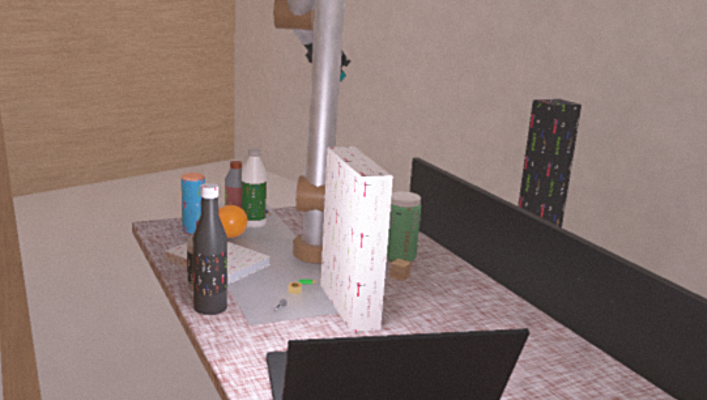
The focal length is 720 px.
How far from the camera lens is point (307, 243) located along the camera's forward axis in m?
1.532

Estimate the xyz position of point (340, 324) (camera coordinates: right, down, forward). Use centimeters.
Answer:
(-2.3, 22.1, 127.1)

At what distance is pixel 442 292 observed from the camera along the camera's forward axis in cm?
142.5

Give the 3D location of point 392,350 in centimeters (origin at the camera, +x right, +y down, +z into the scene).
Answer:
(4.8, 18.4, 87.8)

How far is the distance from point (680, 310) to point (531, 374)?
0.308 meters

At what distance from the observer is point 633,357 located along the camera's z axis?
1.345 m

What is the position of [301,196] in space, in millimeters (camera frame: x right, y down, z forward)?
(-108, -7, 1489)

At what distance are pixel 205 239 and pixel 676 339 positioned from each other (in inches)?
32.86

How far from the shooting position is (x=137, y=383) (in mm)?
2641

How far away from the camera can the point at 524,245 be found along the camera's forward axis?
1.601 meters

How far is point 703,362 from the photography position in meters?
1.207

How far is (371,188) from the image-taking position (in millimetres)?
1167

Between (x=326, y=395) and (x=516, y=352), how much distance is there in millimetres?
251

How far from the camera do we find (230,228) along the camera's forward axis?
62.85 inches

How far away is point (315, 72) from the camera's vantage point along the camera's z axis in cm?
145.6

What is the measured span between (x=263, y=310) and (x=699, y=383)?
76.4 centimetres
